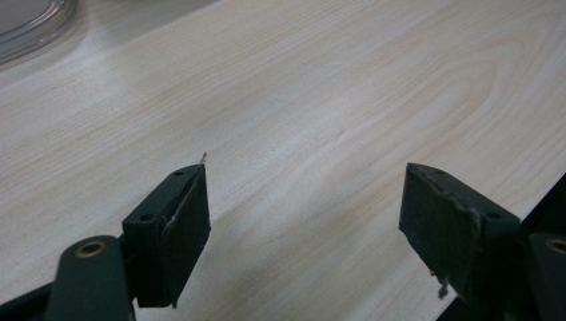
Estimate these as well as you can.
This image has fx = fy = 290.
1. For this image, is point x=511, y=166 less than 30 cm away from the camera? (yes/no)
Yes.
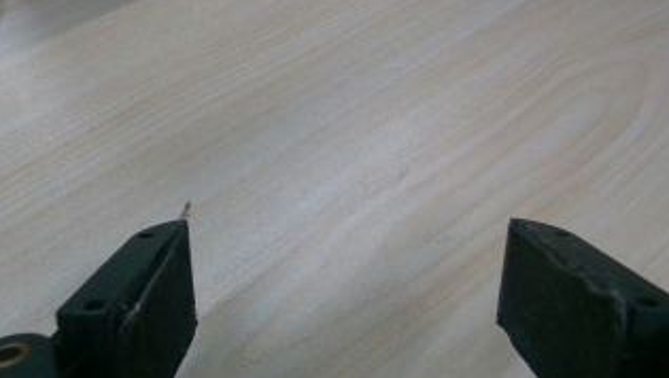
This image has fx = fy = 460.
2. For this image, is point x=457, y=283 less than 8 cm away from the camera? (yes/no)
No.
